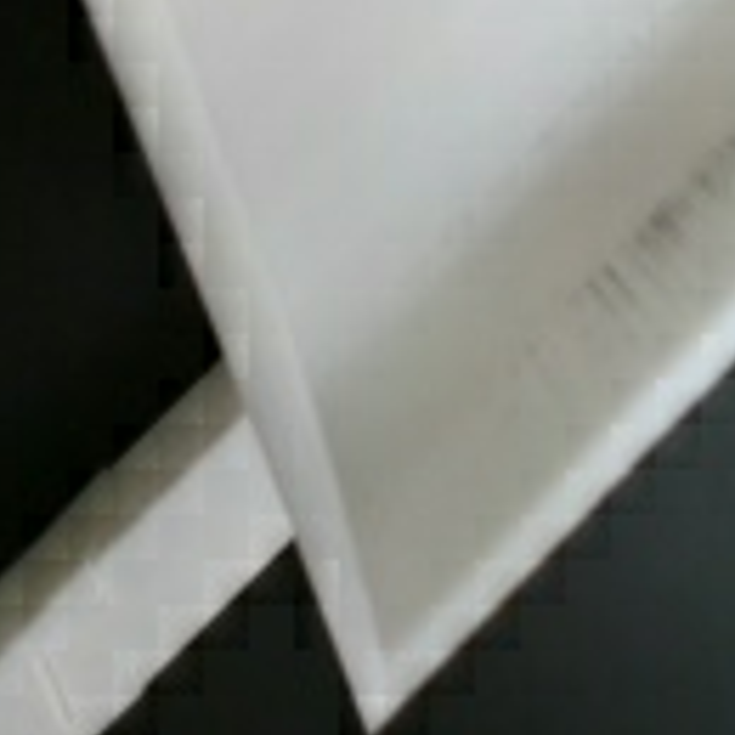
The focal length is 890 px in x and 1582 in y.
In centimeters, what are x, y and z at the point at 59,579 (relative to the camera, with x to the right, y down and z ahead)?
(-6.9, 2.7, 20.3)

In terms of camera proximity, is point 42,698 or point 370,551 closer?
point 370,551

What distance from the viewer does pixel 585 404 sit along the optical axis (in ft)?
0.36

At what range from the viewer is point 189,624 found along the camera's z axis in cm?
19.9

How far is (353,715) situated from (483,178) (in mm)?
144

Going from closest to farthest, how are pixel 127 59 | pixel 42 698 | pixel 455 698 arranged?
1. pixel 127 59
2. pixel 42 698
3. pixel 455 698

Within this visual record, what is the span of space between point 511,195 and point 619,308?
0.02 m

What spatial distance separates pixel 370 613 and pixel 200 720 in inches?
5.66

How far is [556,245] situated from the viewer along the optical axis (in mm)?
124

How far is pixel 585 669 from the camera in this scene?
25.5 cm

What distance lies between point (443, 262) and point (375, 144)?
1.3 centimetres

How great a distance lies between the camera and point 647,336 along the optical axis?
0.362ft

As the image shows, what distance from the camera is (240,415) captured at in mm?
198

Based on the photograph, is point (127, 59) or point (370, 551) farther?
point (370, 551)

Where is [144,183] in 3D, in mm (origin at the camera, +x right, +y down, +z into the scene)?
(-52, -24, 210)

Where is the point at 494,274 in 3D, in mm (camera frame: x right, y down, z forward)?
(18, -7, 124)

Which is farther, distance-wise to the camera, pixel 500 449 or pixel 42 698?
pixel 42 698

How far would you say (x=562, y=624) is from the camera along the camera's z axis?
251mm

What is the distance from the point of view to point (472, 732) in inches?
9.93

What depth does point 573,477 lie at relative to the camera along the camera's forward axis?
10.5 centimetres

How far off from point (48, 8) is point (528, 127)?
0.12m

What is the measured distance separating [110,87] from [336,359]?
0.345ft

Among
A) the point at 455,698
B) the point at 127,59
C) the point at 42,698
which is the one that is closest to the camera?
the point at 127,59
